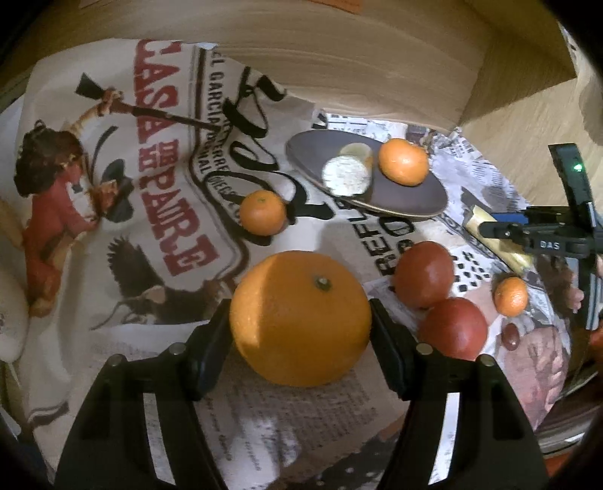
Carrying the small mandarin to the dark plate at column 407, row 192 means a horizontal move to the right in the frame.
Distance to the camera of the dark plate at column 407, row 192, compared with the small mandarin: farther.
